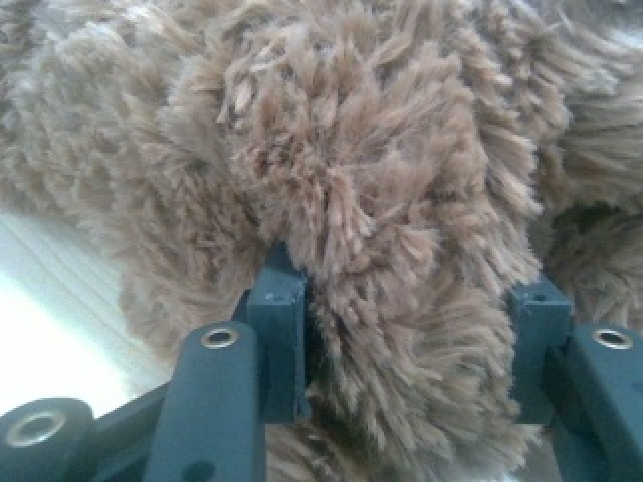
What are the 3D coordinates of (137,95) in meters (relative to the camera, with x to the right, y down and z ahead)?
(-0.040, -0.032, 0.097)

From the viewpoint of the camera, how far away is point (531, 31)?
73 mm

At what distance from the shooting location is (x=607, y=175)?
0.260ft

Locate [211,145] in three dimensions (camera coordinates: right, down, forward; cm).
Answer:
(-2.2, -1.9, 9.0)

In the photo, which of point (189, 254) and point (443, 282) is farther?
point (189, 254)

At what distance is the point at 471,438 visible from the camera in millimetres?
75

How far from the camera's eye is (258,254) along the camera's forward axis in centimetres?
9.3

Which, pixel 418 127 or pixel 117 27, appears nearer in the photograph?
pixel 418 127

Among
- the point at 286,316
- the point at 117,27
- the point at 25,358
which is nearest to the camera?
the point at 286,316

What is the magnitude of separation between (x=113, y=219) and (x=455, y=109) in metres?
0.087

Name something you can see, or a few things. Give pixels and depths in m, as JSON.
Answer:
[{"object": "brown plush toy", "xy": [378, 181], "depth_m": 0.076}]

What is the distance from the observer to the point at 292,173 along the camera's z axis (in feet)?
0.261

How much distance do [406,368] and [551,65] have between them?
0.059m

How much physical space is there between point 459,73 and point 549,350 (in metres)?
0.050

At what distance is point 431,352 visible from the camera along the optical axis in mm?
75

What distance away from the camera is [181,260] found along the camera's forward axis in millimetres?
103

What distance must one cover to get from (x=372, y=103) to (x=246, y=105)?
0.023m

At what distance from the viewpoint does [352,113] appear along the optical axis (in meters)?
0.077
